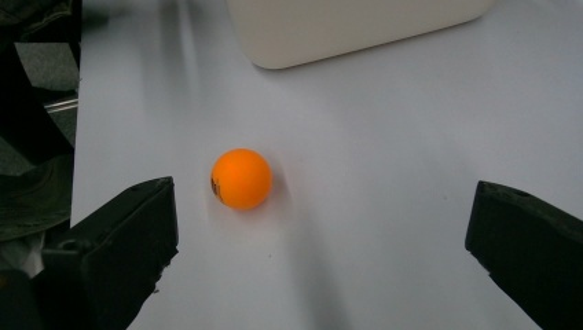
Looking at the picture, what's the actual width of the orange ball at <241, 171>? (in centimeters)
3.9 centimeters
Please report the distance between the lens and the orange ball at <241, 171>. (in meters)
0.185 meters
